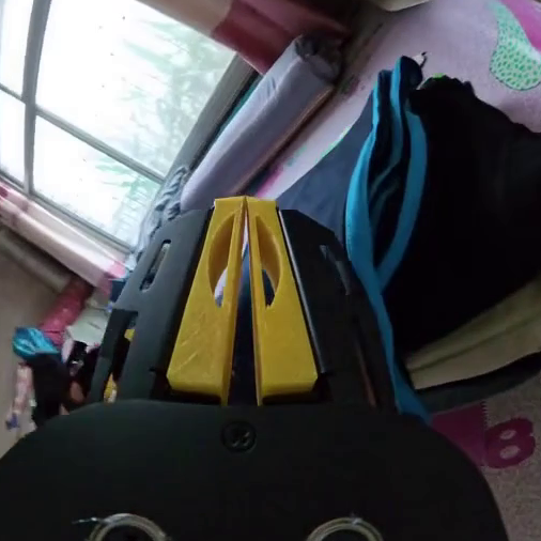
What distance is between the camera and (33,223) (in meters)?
2.53

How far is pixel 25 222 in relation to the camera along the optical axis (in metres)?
2.52

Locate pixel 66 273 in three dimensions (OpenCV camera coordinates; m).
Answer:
(-2.462, 0.136, 3.169)

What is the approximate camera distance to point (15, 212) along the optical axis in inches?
96.48

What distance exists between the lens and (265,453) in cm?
5.1

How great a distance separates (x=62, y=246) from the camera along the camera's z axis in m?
2.64

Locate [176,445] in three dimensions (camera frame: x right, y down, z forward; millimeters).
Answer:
(-16, 33, 50)

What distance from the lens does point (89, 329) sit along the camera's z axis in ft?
10.79

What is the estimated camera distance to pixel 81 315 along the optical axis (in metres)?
3.43

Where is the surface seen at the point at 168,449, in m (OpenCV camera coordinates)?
(-0.017, 0.033, 0.049)

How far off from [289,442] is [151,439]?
25 mm

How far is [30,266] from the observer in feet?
9.81

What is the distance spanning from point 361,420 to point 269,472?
0.065 feet

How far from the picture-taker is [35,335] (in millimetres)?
2936
